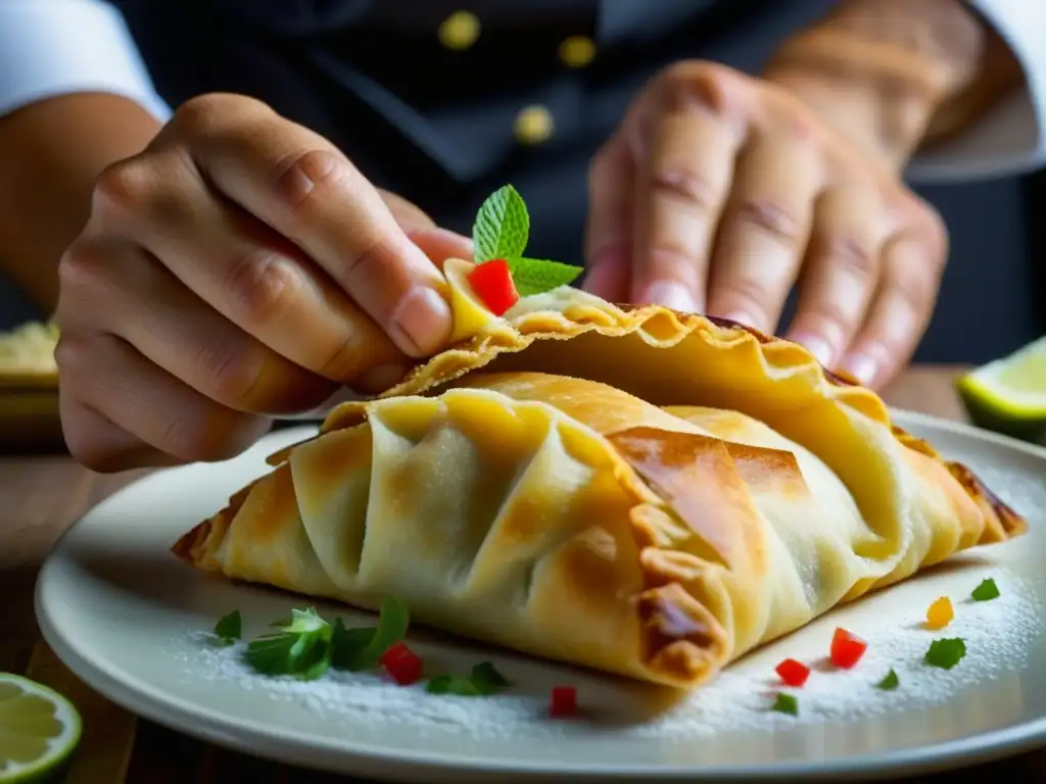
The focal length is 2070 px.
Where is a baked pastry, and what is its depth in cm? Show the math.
Position in the image: (608, 494)
Edges: (181, 538), (1015, 513)
Size in the image = sqrt((1015 - 181)^2 + (538 - 513)^2) = 834 px
Physical size ≈ 18.0 cm
Distance = focal length * physical size / size in the image = 2070 * 18.0 / 834 = 44.7 cm
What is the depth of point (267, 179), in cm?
47.4
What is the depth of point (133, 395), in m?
0.52
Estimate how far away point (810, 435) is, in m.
0.48
